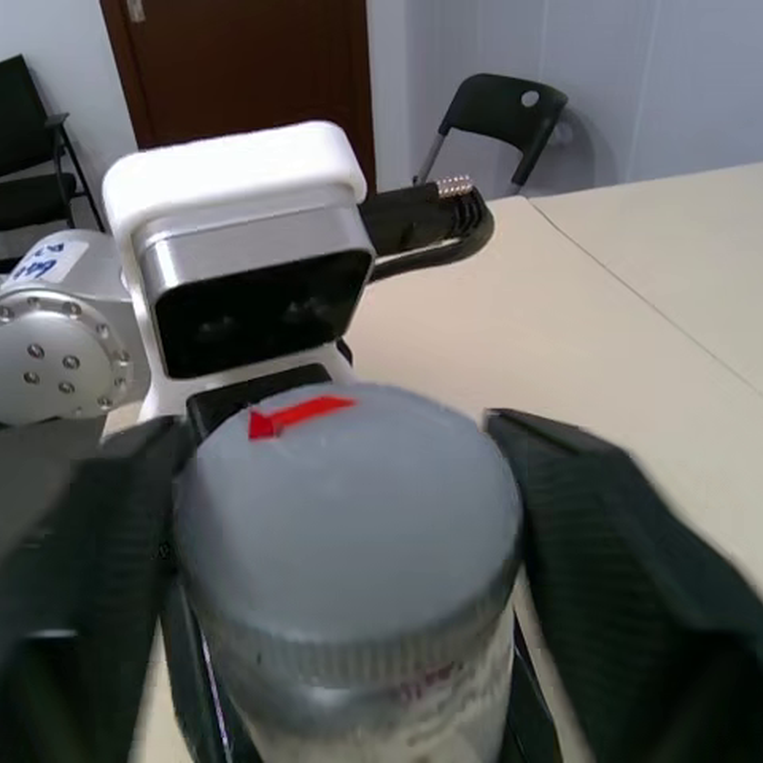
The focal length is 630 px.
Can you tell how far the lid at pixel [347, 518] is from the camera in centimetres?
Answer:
Roughly 7.7 centimetres.
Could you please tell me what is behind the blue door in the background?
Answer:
The door is brown, not blue
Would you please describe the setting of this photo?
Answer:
It is an indoor room with pale walls, chairs and a large light-coloured table.
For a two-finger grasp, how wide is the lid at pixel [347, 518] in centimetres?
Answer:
Roughly 4.4 centimetres.
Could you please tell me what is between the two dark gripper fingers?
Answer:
A container with a grey lid
